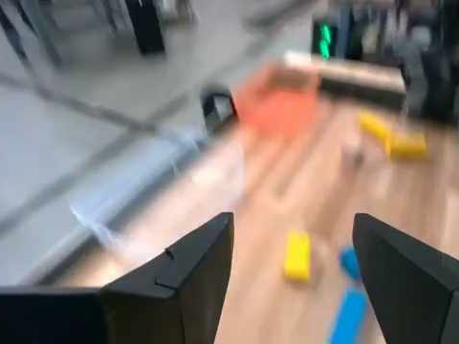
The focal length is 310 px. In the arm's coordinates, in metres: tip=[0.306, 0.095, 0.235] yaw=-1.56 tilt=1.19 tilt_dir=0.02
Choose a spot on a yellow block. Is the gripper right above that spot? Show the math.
Yellow block: pixel (297, 264)
Where the gripper would land: below the image
Error right in the image ~ 0.015 m
Error up in the image ~ 0.137 m
Image right, in the arm's axes = (cos(yaw), sin(yaw)) = (cos(-1.56), sin(-1.56)) = (0.011, -1.000)
Image up, in the arm's axes = (-sin(yaw), cos(yaw)) = (1.000, 0.011)
Move = error right * image right + error up * image up = 0.015 * (0.011, -1.000) + 0.137 * (1.000, 0.011) = (0.137, -0.013) m
Target = tip + move = (0.306, 0.095) + (0.137, -0.013) = (0.443, 0.082) m
Length of the move = sqrt(0.137**2 + (-0.013)**2) = 0.138 m
Lined up (within 0.02 m)? 0.138 >= 0.02, so no
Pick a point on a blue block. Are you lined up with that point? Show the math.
Blue block: pixel (350, 316)
Where the gripper would land: below the image
Error right in the image ~ 0.067 m
Error up in the image ~ 0.073 m
Image right, in the arm's axes = (cos(yaw), sin(yaw)) = (cos(-1.56), sin(-1.56)) = (0.011, -1.000)
Image up, in the arm's axes = (-sin(yaw), cos(yaw)) = (1.000, 0.011)
Move = error right * image right + error up * image up = 0.067 * (0.011, -1.000) + 0.073 * (1.000, 0.011) = (0.074, -0.066) m
Target = tip + move = (0.306, 0.095) + (0.074, -0.066) = (0.380, 0.029) m
Length of the move = sqrt(0.074**2 + (-0.066)**2) = 0.099 m
Lined up (within 0.02 m)? 0.099 >= 0.02, so no
